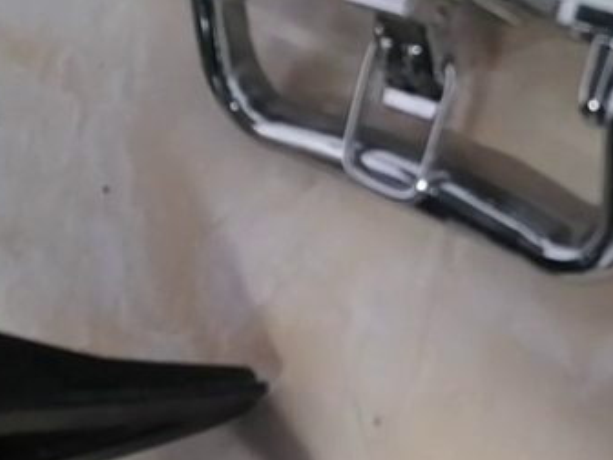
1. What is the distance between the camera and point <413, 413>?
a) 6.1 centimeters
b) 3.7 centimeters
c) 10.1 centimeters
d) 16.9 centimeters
d)
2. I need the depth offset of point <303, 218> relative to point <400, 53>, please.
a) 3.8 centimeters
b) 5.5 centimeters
a)
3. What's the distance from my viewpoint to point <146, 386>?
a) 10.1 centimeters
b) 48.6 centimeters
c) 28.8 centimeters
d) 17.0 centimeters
d)
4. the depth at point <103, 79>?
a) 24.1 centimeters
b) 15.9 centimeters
a)
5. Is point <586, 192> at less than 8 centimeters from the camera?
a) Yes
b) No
b)
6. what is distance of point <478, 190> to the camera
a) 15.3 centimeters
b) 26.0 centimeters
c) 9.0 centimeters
a)
